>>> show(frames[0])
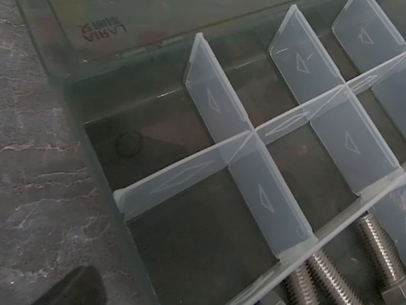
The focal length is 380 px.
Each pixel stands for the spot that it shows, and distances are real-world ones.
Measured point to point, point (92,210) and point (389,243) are 18cm apart.
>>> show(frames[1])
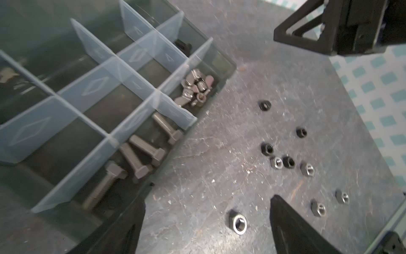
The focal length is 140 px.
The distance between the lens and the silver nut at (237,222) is 22cm.
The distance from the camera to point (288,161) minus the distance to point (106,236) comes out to 22cm.
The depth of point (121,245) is 8cm.
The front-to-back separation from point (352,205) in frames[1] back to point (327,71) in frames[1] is 17cm.
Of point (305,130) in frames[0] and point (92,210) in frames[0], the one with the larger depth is point (305,130) in frames[0].
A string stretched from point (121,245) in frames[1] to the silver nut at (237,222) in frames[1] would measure 19cm.
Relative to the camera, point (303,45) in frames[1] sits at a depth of 16cm.
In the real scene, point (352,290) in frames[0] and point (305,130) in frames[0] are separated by 10cm, point to point.
